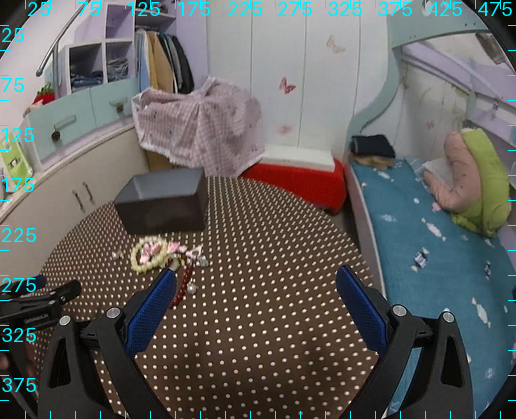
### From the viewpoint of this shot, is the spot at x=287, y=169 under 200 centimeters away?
yes

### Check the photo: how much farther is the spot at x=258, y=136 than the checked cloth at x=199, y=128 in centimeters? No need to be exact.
roughly 52 centimeters

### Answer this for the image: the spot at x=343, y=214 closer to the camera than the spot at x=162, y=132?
no

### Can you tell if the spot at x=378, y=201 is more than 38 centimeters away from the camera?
yes

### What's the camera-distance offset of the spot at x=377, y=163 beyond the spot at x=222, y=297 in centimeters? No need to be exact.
roughly 95 centimeters

